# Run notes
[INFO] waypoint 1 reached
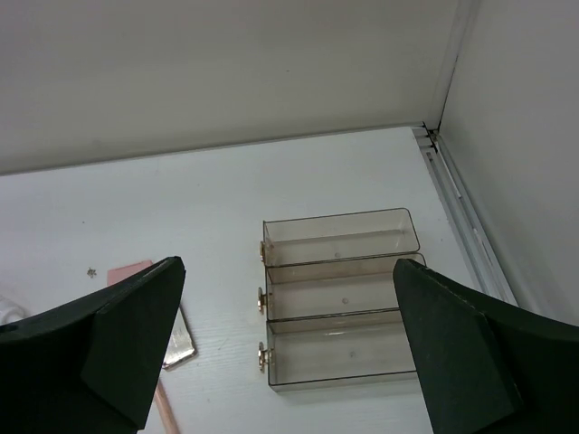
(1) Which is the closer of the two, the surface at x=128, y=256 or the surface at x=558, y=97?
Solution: the surface at x=558, y=97
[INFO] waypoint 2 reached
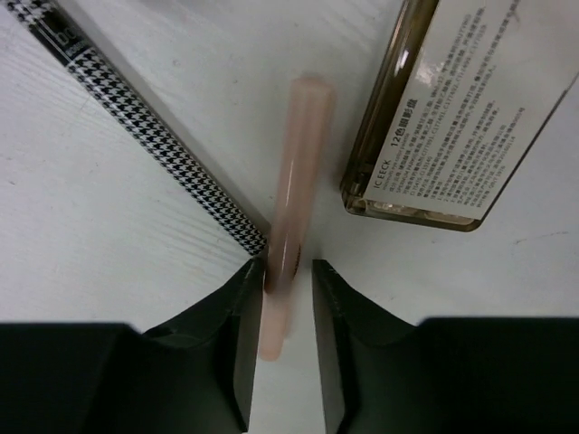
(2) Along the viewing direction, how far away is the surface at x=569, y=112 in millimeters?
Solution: 114 millimeters
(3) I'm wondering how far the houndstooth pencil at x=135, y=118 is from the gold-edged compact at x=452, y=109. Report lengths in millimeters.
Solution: 94 millimeters
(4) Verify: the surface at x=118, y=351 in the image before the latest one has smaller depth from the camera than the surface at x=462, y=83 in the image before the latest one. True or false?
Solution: true
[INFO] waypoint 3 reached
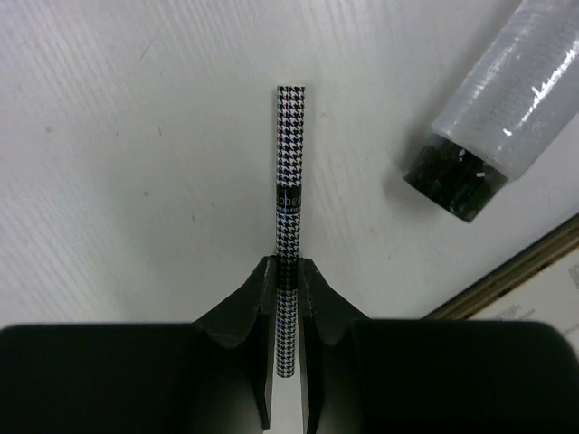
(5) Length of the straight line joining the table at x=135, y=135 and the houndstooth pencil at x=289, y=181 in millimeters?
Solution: 58 millimeters
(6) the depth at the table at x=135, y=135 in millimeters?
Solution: 129 millimeters
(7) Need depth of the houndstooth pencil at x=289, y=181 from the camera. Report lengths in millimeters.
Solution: 135 millimeters
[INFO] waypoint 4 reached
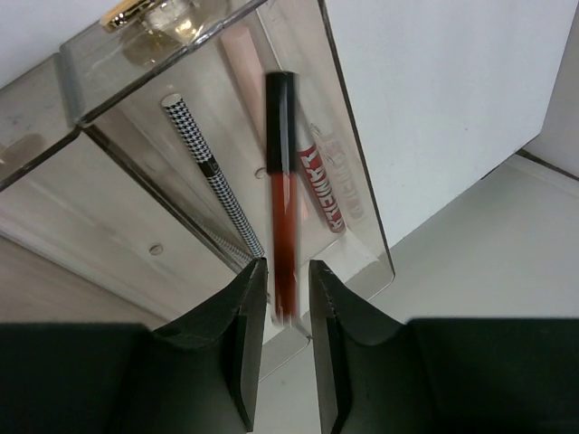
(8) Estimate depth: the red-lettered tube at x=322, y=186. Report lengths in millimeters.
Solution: 230 millimeters
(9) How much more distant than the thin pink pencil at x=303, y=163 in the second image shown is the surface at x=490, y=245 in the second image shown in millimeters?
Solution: 29 millimeters
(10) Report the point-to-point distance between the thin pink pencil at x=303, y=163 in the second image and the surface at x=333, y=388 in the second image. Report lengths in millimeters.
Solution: 69 millimeters
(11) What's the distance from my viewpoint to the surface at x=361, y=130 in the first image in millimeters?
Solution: 757 millimeters
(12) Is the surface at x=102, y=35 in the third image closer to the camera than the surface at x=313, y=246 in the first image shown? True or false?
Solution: true
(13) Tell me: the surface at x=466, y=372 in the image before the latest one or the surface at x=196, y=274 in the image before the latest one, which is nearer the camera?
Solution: the surface at x=466, y=372 in the image before the latest one
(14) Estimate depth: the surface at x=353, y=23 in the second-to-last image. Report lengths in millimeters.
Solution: 120 millimeters
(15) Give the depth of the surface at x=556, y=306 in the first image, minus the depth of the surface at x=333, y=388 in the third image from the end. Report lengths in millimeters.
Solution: 403 millimeters
